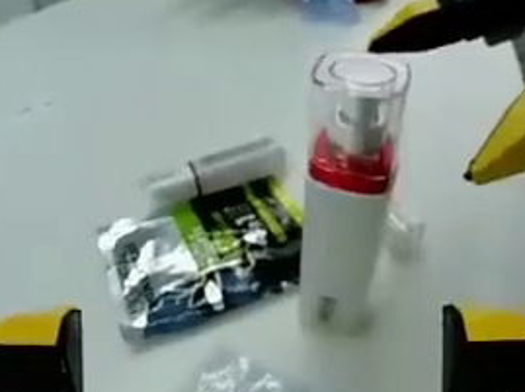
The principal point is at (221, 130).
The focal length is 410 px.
Question: pos of the green packet relative to cam, x right, y down, z forward, in millimeters
Answer: -39, 90, 280

Question: Report the vector from the camera to the bottle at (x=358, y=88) as three numbers in millimeters, with axes x right, y down, z forward.
Answer: 41, -18, 152

